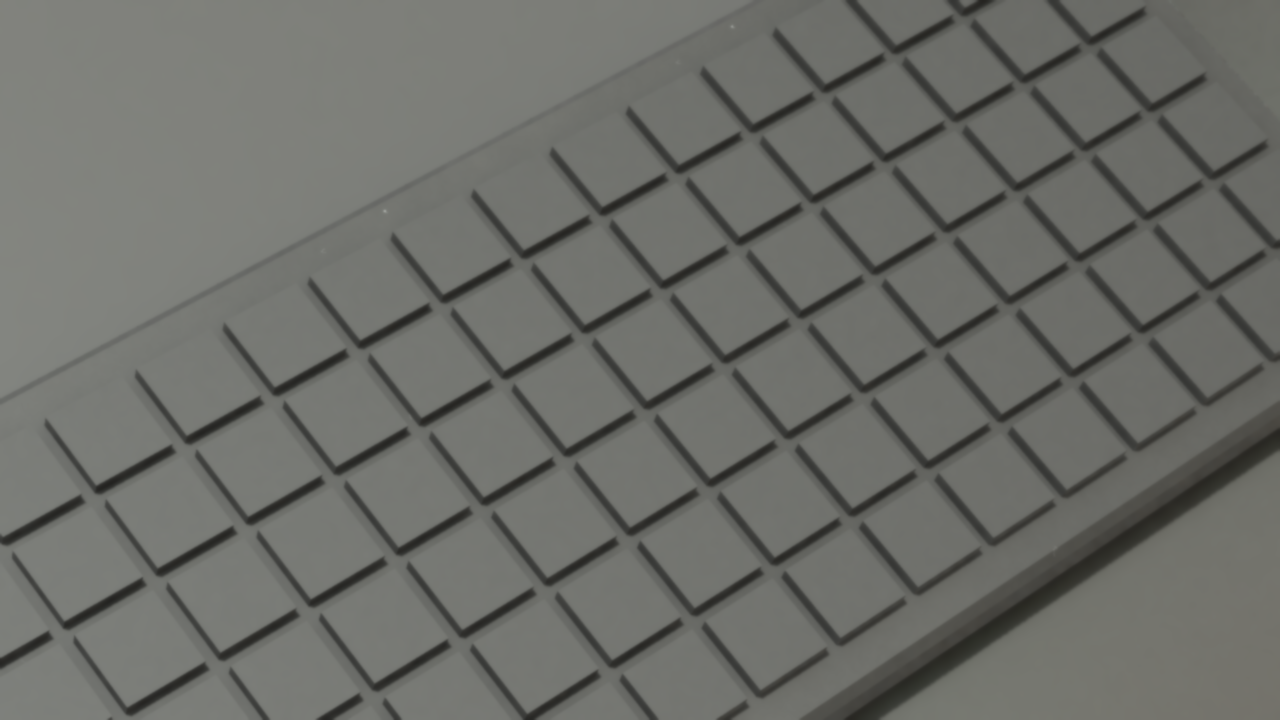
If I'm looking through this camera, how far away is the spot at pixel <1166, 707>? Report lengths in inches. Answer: ~24.7 inches.
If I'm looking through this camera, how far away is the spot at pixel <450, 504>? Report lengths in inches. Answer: ~23.5 inches.
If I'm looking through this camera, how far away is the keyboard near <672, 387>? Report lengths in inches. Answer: ~24.4 inches.
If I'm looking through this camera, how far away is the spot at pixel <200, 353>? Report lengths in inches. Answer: ~23.7 inches.
